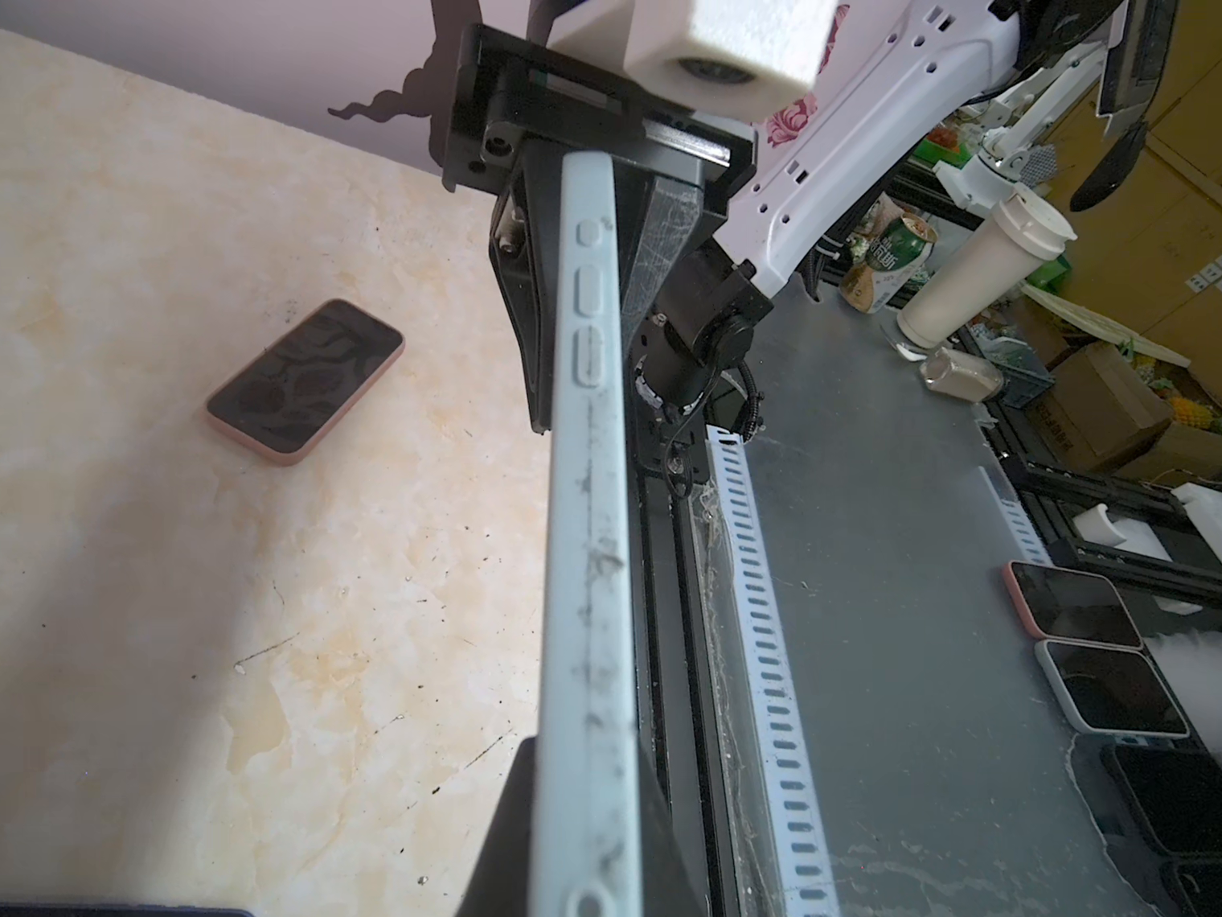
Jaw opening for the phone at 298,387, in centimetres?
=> ~7.9 cm
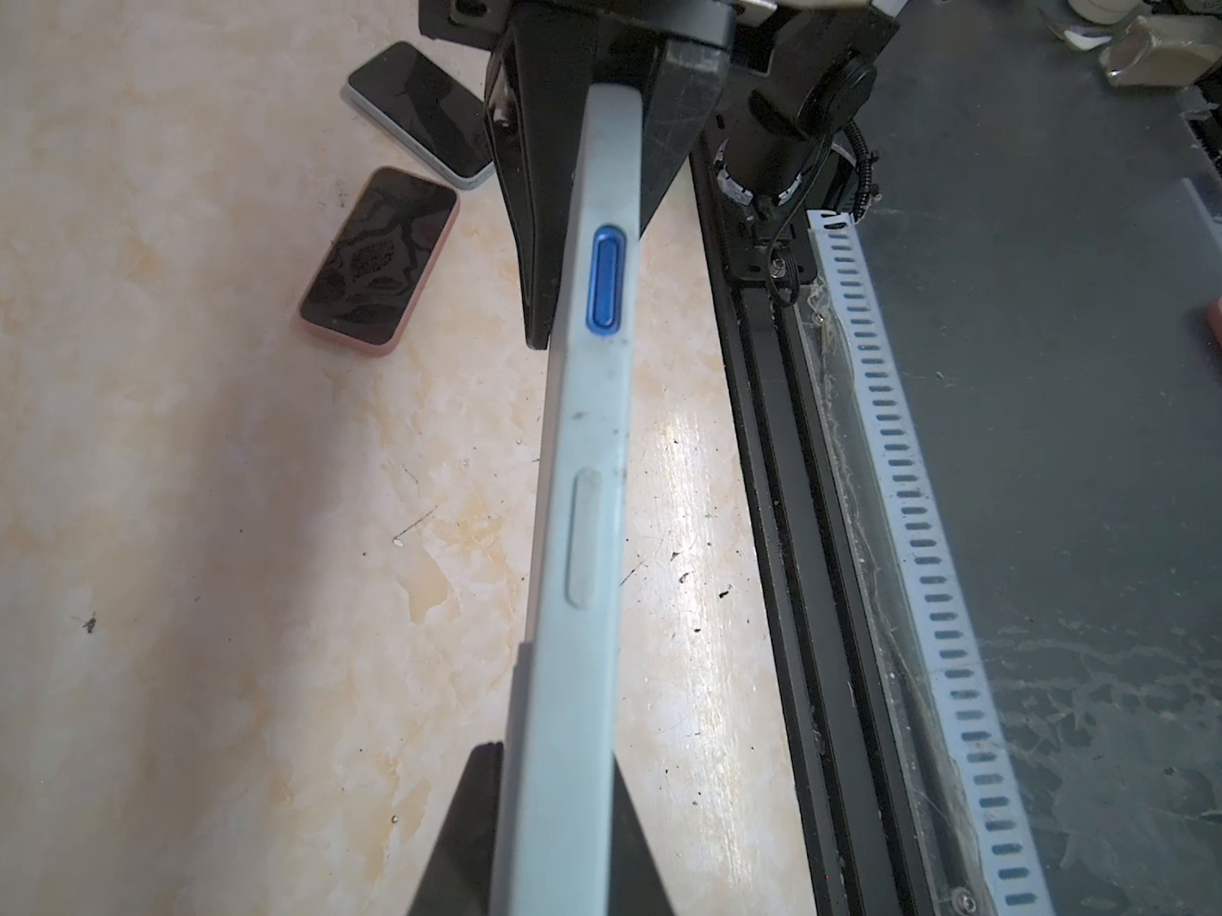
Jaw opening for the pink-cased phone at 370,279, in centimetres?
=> ~7.7 cm
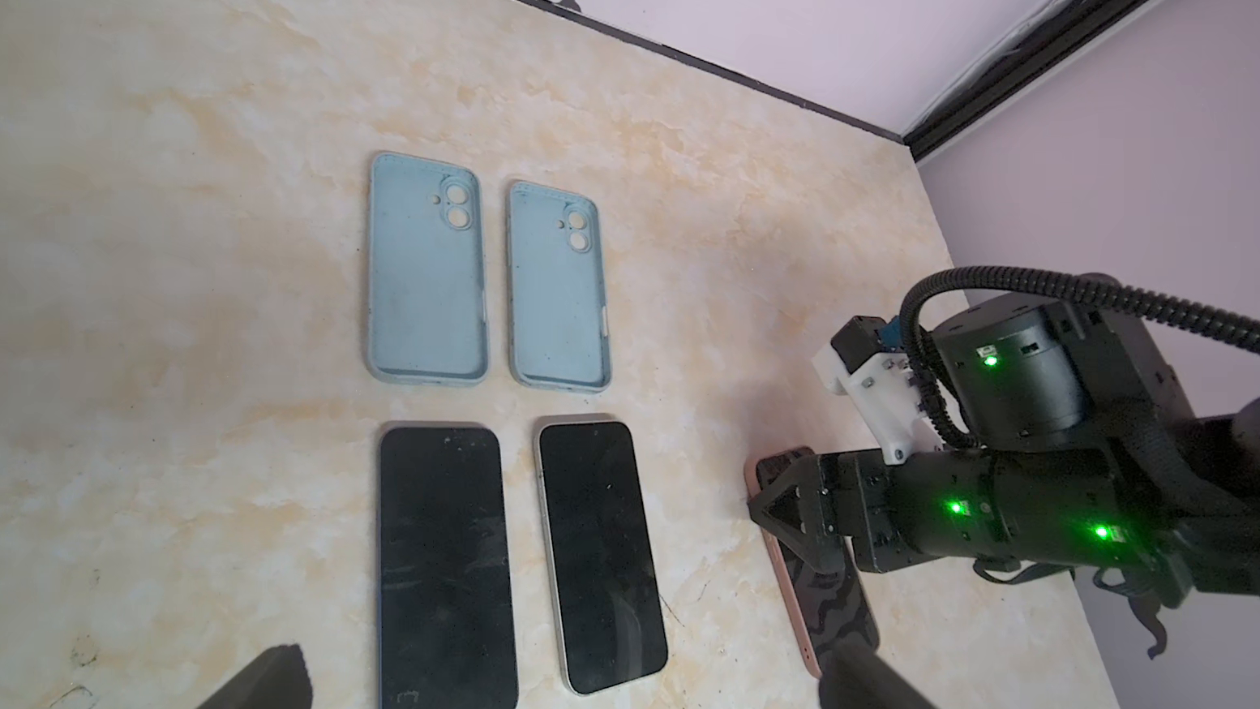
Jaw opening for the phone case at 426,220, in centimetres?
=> ~7.3 cm
